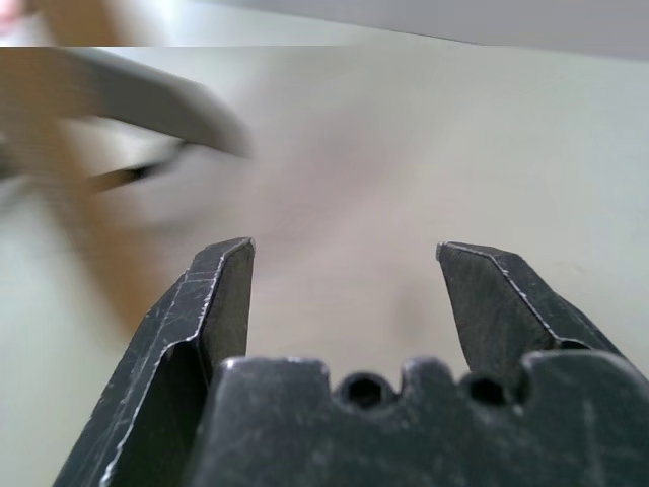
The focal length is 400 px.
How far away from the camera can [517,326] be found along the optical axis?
6.8cm

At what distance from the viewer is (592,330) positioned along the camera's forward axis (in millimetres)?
62

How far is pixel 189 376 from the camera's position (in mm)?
61

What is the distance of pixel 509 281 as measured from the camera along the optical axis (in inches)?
2.86

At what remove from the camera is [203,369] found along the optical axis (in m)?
0.061

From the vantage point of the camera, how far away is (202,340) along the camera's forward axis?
6.0 centimetres

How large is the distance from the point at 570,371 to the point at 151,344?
0.199ft

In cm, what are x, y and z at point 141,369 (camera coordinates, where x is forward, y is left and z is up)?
(5.7, 2.5, -1.8)

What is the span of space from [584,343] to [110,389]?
0.231 feet

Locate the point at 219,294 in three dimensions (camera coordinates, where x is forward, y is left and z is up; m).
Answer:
(0.070, 0.017, -0.009)

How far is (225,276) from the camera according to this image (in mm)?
74

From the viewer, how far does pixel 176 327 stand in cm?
6.2

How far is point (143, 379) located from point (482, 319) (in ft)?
0.205

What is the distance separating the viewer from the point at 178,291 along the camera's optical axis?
0.069 metres

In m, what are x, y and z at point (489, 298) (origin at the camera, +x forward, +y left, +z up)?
(0.077, -0.033, -0.011)
